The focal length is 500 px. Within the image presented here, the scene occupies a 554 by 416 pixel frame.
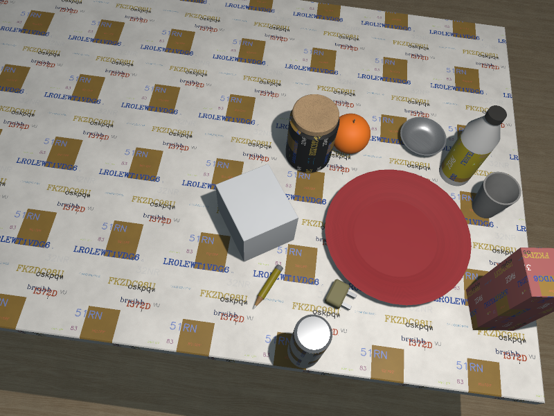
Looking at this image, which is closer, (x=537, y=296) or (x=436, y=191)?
(x=537, y=296)

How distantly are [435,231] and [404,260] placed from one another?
0.279 ft

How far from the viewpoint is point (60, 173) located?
3.034 feet

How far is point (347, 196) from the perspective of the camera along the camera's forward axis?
916mm

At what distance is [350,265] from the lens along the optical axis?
33.84 inches

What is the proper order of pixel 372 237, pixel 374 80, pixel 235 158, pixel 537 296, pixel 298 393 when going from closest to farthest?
pixel 537 296, pixel 372 237, pixel 235 158, pixel 374 80, pixel 298 393

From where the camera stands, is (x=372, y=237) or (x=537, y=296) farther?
(x=372, y=237)

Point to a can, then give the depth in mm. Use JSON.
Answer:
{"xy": [309, 340], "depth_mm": 681}

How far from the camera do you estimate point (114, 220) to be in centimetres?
88.9

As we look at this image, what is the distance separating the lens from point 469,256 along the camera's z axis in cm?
87.1

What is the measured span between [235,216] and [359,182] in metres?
0.26

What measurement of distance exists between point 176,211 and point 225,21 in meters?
0.47

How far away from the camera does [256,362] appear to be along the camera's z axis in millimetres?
795

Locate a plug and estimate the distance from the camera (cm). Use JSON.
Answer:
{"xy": [338, 295], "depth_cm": 82.8}

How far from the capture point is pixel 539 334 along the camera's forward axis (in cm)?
168.0

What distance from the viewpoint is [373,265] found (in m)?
0.87

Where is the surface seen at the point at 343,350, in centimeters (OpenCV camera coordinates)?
(10.8, 22.9, 81.0)

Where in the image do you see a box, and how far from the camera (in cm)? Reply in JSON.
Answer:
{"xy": [514, 291], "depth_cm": 70.6}

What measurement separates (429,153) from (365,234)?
0.22 meters

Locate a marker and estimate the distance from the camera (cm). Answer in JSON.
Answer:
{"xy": [268, 284], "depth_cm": 83.8}

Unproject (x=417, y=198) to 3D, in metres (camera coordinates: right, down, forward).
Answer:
(0.261, -0.017, 0.931)
